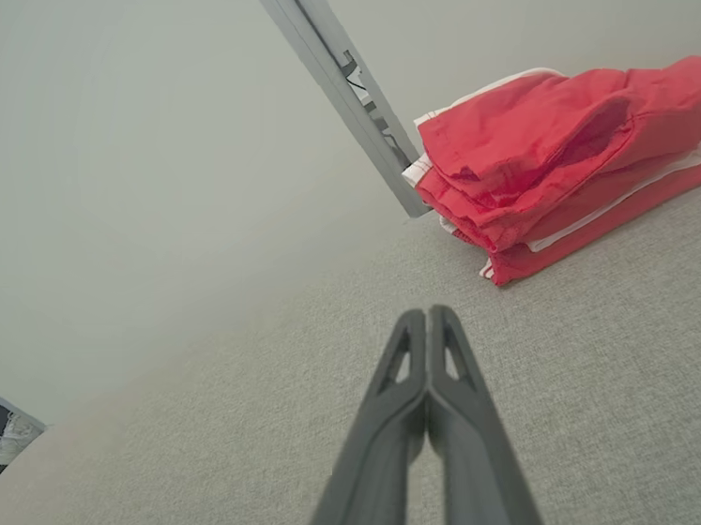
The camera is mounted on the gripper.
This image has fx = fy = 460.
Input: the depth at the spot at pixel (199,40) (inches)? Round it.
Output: The camera is 27 in from the spot at pixel (199,40).
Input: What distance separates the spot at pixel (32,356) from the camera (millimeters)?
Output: Approximately 1004 mm.
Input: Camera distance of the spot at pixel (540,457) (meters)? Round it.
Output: Roughly 0.18 m from the viewpoint.
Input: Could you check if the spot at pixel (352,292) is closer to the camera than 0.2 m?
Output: no
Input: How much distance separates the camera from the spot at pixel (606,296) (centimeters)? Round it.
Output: Looks like 22 cm.
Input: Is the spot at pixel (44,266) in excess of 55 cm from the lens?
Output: yes
